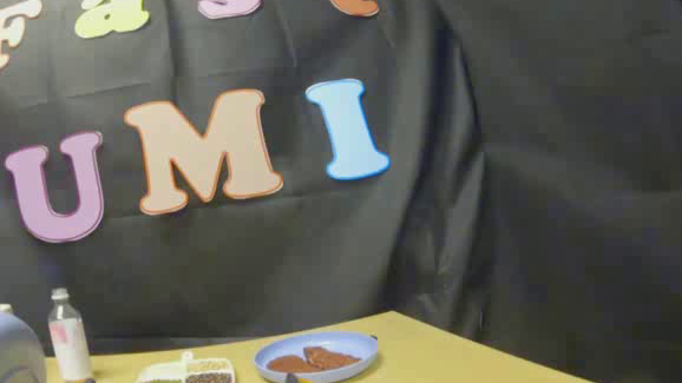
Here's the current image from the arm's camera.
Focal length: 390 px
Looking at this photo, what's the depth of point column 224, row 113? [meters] 0.991 meters.
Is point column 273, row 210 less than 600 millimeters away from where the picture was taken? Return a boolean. False
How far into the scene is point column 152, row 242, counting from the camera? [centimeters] 88.2 centimeters.
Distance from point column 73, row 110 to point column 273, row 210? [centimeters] 63.8 centimeters.
